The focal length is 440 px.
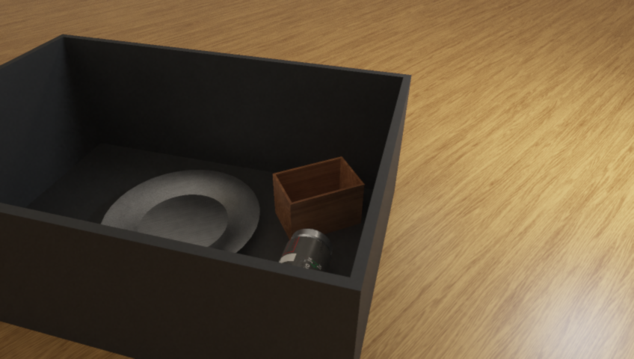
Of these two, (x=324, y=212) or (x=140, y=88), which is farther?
(x=140, y=88)

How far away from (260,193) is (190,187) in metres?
0.12

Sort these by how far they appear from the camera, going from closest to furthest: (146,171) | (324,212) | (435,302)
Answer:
1. (435,302)
2. (324,212)
3. (146,171)

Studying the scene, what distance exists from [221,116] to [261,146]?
86 mm

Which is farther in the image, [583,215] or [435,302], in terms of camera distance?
[583,215]

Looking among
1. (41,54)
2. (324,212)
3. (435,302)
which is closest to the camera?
(435,302)

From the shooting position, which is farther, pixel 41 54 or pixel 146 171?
pixel 146 171

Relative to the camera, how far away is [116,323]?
49.1 centimetres

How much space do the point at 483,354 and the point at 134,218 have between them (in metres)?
0.55

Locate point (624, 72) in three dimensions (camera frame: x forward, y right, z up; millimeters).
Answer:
(1173, 812, 283)

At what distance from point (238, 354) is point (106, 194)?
44.6 centimetres

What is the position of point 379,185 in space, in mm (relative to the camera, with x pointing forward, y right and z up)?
(448, 63, -6)

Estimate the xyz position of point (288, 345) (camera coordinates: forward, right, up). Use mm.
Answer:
(423, -27, -158)

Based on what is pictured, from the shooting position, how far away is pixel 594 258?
664mm

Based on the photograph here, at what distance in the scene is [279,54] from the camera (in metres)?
1.25

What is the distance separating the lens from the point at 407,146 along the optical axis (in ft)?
2.94

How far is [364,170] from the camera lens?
76.3 centimetres

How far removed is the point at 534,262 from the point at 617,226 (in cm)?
18.0

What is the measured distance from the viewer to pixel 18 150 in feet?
2.33

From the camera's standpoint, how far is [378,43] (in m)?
1.32

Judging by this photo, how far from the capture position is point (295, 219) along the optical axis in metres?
0.65

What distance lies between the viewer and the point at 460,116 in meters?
0.99

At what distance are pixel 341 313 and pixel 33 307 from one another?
38.6 centimetres
